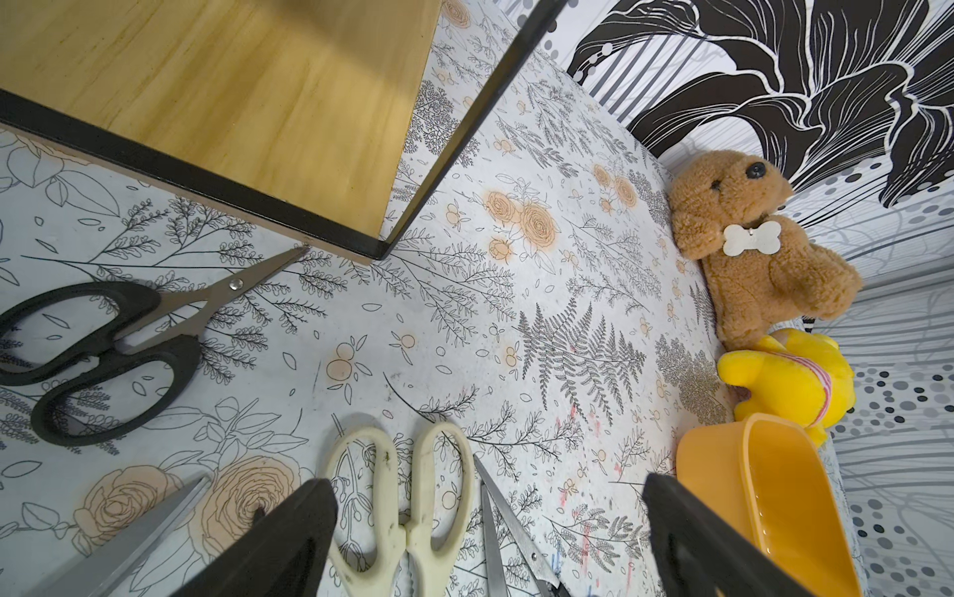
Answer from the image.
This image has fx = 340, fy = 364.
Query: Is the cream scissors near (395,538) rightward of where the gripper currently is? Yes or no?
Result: no
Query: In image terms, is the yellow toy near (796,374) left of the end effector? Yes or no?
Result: no
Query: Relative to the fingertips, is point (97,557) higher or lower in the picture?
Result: lower
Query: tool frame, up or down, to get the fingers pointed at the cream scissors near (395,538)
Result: down
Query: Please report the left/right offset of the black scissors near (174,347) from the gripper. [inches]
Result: left by 5.2 in
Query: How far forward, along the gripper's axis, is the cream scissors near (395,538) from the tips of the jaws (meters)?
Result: 0.035 m
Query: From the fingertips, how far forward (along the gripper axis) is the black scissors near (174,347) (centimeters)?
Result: 5.9 cm
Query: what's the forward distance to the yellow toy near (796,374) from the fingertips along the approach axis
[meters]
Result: 0.215 m
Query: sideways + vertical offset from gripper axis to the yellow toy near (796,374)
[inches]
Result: right by 12.8 in; down by 5.2 in
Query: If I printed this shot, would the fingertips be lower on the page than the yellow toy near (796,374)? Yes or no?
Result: yes
